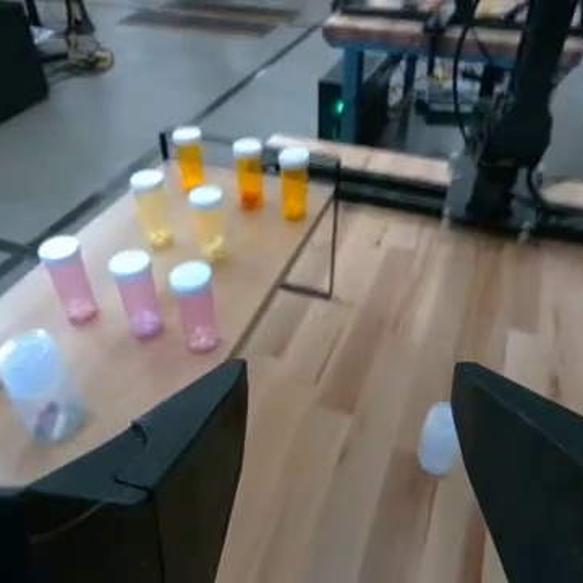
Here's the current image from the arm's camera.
How far in the gripper's pointing direction does the pink medicine bottle seen at (131, 261) lie beyond the fingertips, in cm? Tell me briefly.

About 23.3 cm.

Do we move right or left to line up with the pink medicine bottle seen at (131, 261)? Tell me briefly.

My answer: left.

By how much, and which way, is the yellow bottle seen at (149, 178) off to the side of the gripper, in cm? Tell me briefly.

Estimate: 14.6 cm left.

How far from the camera would you say the yellow bottle seen at (149, 178) is, in cm? Tell me briefly.

Looks like 43.2 cm.

